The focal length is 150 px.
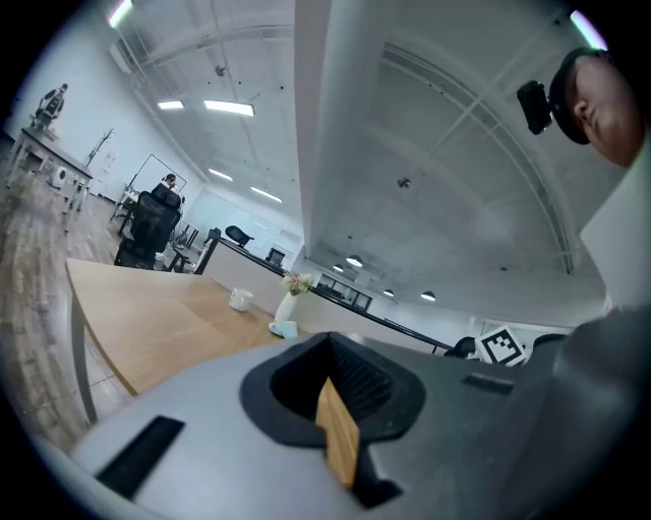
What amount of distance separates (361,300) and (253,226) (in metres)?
5.018

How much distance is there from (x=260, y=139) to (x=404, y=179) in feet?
10.964

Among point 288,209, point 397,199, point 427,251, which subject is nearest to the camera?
point 397,199

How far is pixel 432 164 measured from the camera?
2015 mm

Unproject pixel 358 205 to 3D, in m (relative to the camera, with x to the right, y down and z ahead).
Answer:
(0.901, -1.414, 4.027)

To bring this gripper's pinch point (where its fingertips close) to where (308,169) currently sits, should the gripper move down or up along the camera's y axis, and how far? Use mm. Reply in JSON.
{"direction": "up", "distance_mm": 1074}

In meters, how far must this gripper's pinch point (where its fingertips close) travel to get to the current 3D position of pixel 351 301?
6.411

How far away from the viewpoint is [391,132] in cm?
192.0

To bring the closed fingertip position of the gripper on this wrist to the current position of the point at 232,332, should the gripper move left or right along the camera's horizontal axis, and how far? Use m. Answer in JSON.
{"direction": "left", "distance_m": 0.330}

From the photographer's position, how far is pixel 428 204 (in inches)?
110.15

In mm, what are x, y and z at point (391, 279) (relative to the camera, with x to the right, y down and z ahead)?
(2951, 1025, 6562)

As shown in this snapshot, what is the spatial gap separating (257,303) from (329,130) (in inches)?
65.81

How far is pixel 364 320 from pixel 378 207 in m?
3.429

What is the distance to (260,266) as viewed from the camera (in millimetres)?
902

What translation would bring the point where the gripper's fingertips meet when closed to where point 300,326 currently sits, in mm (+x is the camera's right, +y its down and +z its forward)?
(-159, 368, 765)

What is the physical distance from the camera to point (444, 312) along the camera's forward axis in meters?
4.722

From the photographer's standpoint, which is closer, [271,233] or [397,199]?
[397,199]

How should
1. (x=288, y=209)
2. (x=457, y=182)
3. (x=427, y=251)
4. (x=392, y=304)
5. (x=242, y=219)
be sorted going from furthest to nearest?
(x=392, y=304) > (x=288, y=209) > (x=242, y=219) > (x=427, y=251) > (x=457, y=182)

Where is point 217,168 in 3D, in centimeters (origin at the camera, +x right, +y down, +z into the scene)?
(-407.1, -335.9, 457.3)

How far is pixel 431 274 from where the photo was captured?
501.4 cm

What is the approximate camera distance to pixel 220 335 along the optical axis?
39.2 centimetres

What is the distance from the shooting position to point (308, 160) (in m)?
1.487

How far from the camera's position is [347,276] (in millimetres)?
6330

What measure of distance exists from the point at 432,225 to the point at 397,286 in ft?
12.581

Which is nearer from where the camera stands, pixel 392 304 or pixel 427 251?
pixel 427 251

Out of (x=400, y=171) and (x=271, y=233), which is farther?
(x=271, y=233)

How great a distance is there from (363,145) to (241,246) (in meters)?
2.632
